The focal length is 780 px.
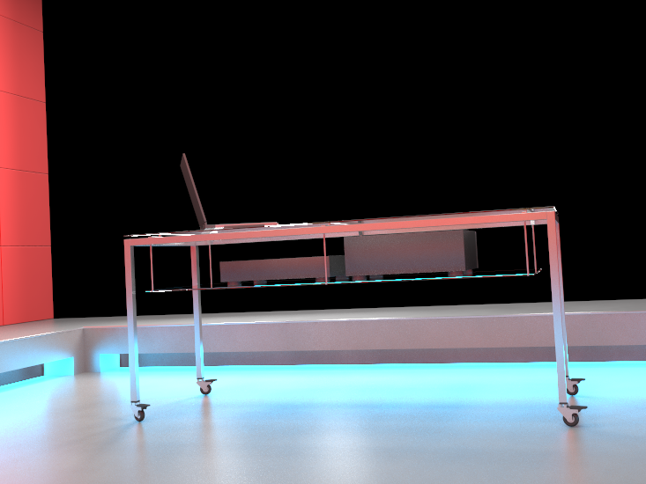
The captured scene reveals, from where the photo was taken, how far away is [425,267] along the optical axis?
2.73m

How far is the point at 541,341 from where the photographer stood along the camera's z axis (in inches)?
143

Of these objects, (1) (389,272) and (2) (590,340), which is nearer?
(1) (389,272)

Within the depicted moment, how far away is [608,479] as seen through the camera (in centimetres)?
188

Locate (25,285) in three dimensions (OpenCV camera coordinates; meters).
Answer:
(-1.95, 0.29, 5.16)

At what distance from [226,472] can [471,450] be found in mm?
690

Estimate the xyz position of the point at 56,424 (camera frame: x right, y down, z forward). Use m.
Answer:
(-0.99, 0.68, 2.94)

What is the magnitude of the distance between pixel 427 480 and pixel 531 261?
2685mm

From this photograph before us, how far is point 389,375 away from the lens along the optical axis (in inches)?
145

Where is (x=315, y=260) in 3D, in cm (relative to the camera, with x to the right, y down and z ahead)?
(-3, 7, 285)

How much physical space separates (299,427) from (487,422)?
2.05ft

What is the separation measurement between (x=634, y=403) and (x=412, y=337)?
1281 millimetres

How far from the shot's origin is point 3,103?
16.5ft

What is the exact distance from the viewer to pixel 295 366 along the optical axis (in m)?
4.16

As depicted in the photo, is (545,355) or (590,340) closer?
(590,340)

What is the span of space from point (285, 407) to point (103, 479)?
100 centimetres

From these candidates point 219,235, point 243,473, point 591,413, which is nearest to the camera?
point 243,473

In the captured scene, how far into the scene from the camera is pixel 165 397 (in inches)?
134

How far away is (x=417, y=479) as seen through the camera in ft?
6.45

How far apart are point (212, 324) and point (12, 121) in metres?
2.12

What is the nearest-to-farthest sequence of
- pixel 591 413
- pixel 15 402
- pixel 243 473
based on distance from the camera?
pixel 243 473 → pixel 591 413 → pixel 15 402

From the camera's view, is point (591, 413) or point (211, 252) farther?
point (211, 252)

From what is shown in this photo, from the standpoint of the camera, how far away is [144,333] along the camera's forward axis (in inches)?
169
